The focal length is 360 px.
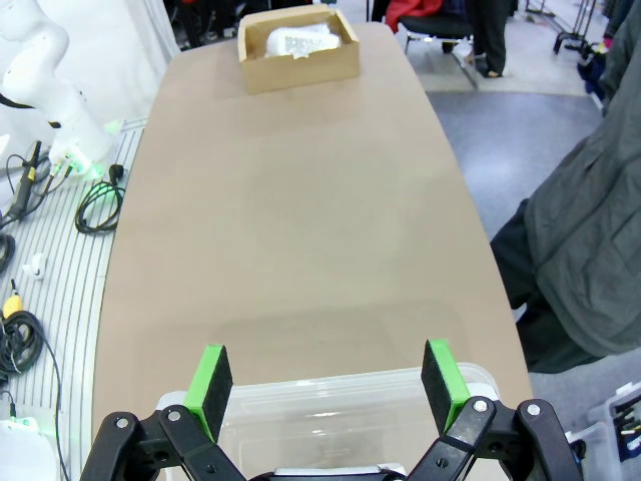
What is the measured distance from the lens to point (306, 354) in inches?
17.49

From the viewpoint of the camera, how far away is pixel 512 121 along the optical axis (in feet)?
6.38

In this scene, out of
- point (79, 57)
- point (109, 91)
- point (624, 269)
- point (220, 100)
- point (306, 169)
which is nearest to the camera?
point (624, 269)

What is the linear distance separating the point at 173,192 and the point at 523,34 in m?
3.45

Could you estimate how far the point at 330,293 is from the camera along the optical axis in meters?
0.48

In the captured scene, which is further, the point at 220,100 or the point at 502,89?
the point at 502,89

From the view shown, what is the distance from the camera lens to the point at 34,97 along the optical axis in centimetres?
61.5

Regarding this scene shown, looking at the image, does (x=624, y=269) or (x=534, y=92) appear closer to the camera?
(x=624, y=269)

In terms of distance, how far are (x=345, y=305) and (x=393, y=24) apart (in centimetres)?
218.7

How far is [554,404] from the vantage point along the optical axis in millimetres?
1141

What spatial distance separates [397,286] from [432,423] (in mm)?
186

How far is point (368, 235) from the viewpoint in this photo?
1.718ft

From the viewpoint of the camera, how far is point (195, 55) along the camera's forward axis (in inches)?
33.54

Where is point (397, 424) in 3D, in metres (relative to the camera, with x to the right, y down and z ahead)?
(0.089, 0.208, 0.391)

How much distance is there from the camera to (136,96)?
182.7 centimetres

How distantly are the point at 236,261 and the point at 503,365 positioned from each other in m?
0.39

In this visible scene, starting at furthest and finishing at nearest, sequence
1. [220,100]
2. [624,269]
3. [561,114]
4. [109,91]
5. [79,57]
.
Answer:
[561,114] > [109,91] > [79,57] > [220,100] > [624,269]

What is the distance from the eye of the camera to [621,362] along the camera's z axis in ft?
3.83

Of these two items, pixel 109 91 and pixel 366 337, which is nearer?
pixel 366 337

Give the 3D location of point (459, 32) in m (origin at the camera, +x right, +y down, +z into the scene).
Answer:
(0.834, -1.300, 1.836)

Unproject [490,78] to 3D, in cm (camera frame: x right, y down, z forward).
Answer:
(118.1, -118.0, 218.0)

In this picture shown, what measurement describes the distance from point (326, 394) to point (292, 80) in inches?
24.43

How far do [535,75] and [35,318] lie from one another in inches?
123.21
